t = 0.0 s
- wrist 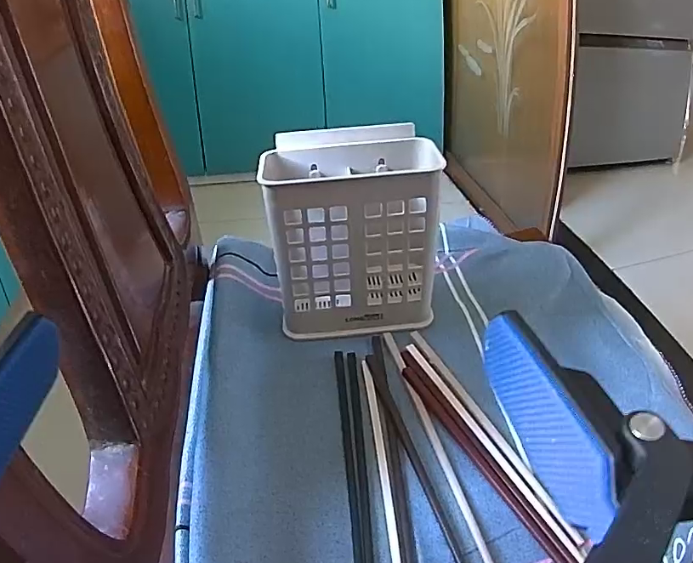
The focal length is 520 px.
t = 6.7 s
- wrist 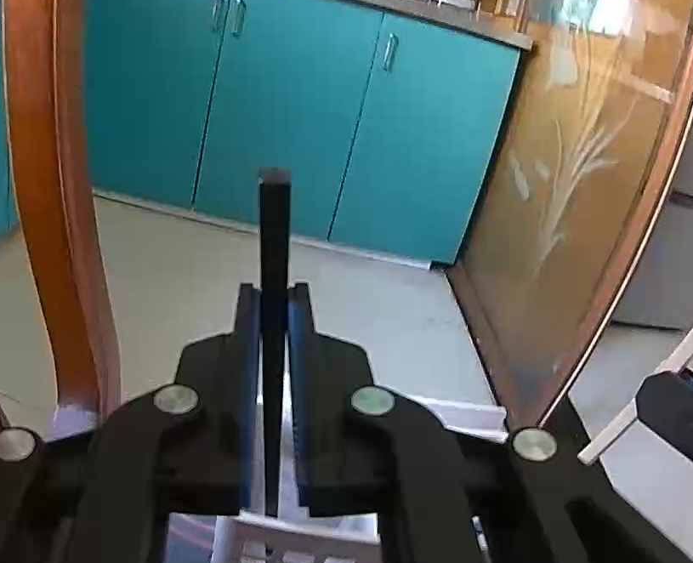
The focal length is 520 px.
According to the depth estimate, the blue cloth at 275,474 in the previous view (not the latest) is 36 cm from the camera.
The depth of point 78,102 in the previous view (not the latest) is 29 cm.
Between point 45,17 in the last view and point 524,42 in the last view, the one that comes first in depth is point 45,17 in the last view.
